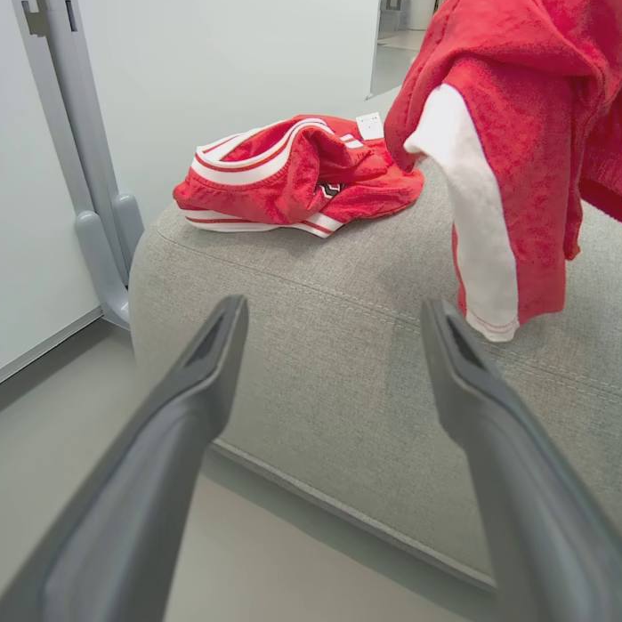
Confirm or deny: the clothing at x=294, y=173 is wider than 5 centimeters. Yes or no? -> Yes
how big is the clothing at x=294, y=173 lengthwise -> 20.8 centimeters
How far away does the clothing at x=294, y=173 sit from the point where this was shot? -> 31.8 centimeters
